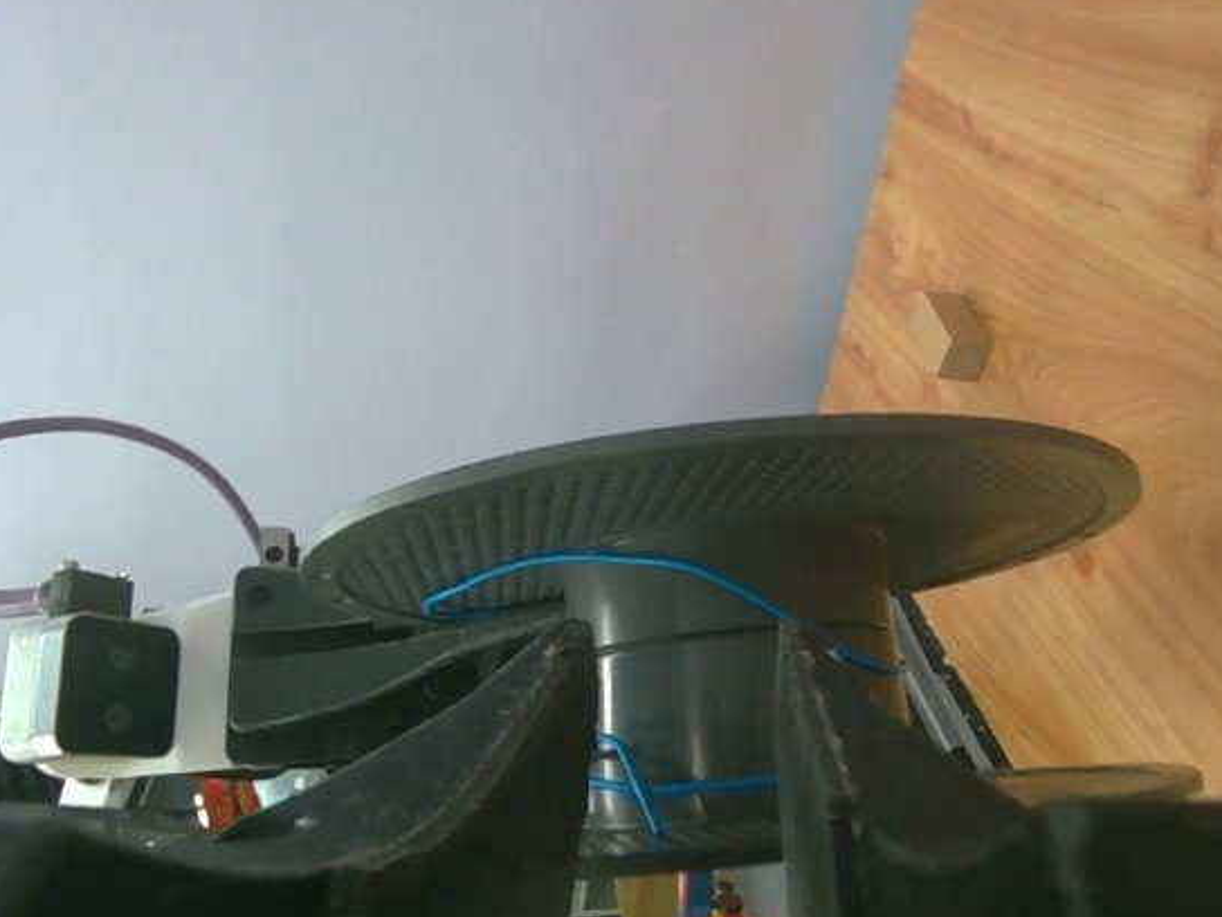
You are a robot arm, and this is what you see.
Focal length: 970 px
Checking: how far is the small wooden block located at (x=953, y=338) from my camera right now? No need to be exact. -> Its depth is about 51 cm.
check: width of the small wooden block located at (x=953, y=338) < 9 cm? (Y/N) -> Y.
